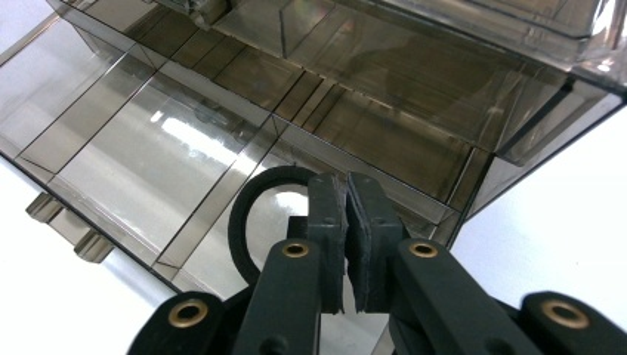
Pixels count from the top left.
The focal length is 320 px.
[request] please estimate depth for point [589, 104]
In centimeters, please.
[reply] 6.3 centimetres
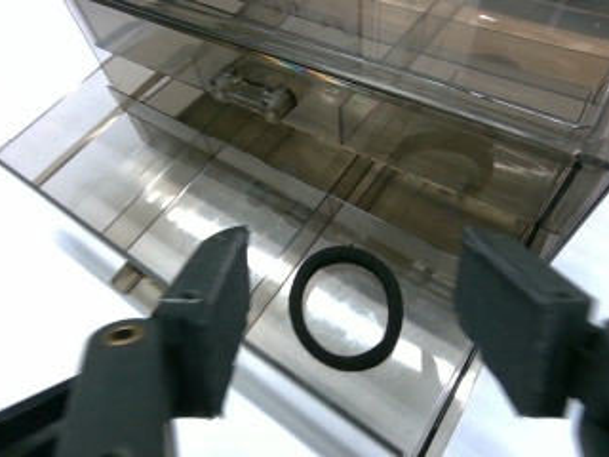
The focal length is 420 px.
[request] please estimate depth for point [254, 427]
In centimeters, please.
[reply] 17.1 centimetres
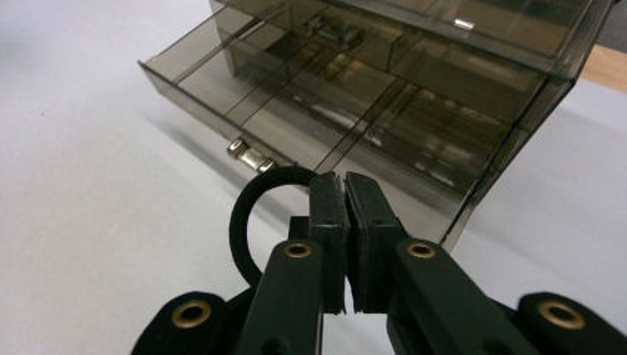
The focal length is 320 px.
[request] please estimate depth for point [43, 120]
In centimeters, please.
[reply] 28.0 centimetres
